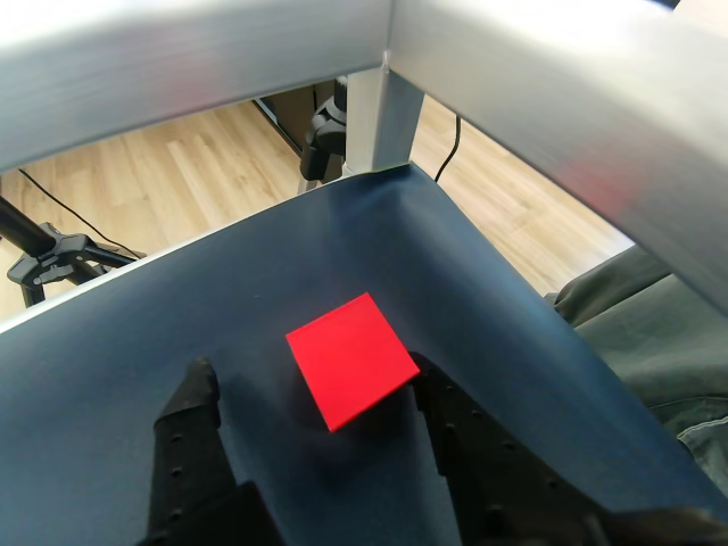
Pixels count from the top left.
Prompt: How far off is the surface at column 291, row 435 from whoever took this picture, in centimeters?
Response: 11.1 centimeters

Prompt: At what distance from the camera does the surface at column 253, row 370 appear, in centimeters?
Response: 12.2 centimeters

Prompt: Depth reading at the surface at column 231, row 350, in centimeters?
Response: 12.5 centimeters

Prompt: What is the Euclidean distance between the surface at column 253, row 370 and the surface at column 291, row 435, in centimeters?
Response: 3.1 centimeters

